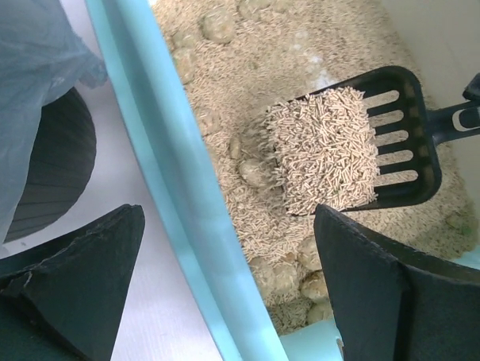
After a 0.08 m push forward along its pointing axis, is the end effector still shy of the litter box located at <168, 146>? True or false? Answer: False.
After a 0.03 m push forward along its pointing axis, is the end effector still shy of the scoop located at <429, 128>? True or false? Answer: True.
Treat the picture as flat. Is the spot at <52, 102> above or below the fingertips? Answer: Above.
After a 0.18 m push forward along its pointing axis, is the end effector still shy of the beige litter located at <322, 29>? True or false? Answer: True.
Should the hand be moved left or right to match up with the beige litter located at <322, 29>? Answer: Right.
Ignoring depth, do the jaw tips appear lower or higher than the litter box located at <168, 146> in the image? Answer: Lower.
